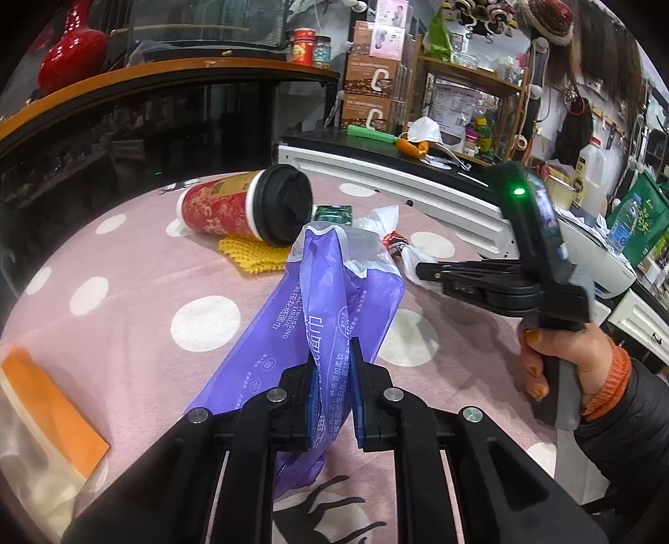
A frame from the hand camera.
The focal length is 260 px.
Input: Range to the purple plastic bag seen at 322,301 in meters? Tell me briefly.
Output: The depth is 0.11 meters.
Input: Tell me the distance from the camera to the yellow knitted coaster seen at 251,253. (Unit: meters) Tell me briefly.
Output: That's 0.27 meters.
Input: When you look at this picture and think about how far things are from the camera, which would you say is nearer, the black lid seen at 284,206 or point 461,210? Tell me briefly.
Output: The black lid seen at 284,206 is the nearer one.
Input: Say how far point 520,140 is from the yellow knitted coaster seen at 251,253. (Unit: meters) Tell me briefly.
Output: 0.96 meters
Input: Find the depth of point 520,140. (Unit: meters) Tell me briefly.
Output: Close to 0.63 meters.
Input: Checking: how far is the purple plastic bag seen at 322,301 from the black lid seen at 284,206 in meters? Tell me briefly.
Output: Looks like 0.15 meters.
